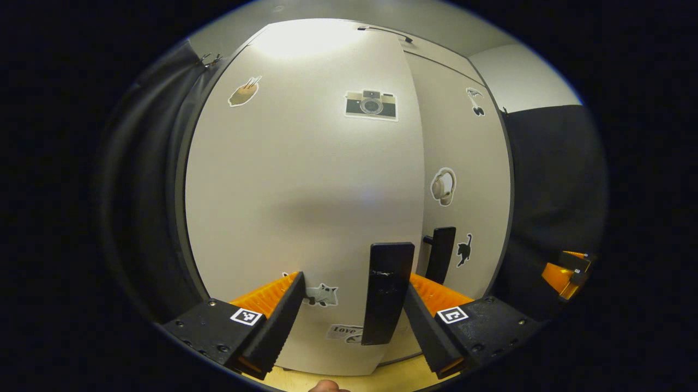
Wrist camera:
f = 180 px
what is distance of the spot at pixel (276, 99) to the camera
128 millimetres.

Could you estimate how far the spot at pixel (474, 93) is from the camera?
200 millimetres.

Work out how far the spot at pixel (383, 227) is from the spot at pixel (474, 93).
329 millimetres.

Any idea how far the spot at pixel (360, 271) is from the spot at pixel (276, 99)?
191 millimetres.

